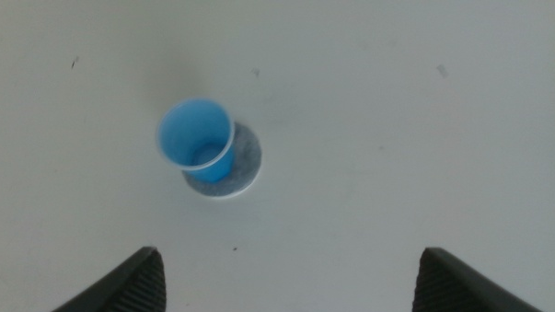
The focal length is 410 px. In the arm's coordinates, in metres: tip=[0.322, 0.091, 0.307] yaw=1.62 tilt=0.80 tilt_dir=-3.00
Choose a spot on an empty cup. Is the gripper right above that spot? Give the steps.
Empty cup: pixel (193, 136)
Going straight down, the gripper lands: below the picture
Gap right in the picture ~ -0.108 m
Gap up in the picture ~ 0.191 m
Picture right, in the arm's axes = (cos(yaw), sin(yaw)) = (cos(1.62), sin(1.62)) = (-0.049, 0.999)
Picture up, in the arm's axes = (-sin(yaw), cos(yaw)) = (-0.999, -0.049)
Move = gap right * picture right + gap up * picture up = -0.108 * (-0.049, 0.999) + 0.191 * (-0.999, -0.049) = (-0.186, -0.117) m
Goal = tip + move = (0.322, 0.091) + (-0.186, -0.117) = (0.136, -0.026) m
Length of the move = sqrt((-0.186)**2 + (-0.117)**2) = 0.220 m
Lined up (within 0.02 m)? 0.220 >= 0.02, so no
